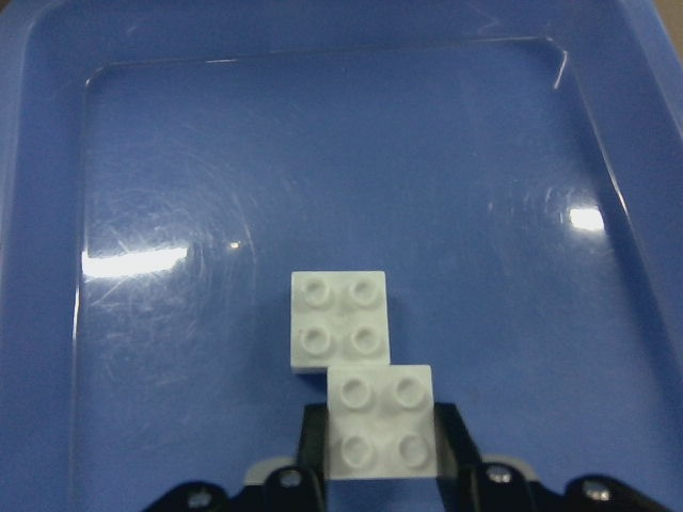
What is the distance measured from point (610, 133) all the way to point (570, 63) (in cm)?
4.2

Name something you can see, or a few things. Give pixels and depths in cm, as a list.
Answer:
- tray floor (215,160): 20.2 cm

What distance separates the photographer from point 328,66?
22.2 cm

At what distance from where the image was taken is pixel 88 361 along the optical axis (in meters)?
0.171

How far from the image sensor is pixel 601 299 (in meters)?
0.190

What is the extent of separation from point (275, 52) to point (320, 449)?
17.2 centimetres

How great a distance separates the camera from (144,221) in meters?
0.191

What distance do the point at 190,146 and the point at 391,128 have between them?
0.277ft

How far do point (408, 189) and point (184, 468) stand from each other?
13.1 centimetres

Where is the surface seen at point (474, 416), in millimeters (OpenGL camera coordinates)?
(44, -57, -172)

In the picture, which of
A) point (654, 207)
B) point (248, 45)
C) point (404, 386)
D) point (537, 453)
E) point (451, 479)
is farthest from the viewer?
point (248, 45)

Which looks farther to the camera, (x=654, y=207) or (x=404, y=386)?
(x=654, y=207)

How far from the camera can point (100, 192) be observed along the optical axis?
7.63 inches

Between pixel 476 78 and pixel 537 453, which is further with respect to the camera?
pixel 476 78

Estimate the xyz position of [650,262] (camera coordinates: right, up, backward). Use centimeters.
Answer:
(11.9, -0.4, -19.4)

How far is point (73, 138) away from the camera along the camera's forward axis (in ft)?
0.653

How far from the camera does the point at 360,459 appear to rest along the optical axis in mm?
140

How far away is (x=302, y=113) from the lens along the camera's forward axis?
212mm
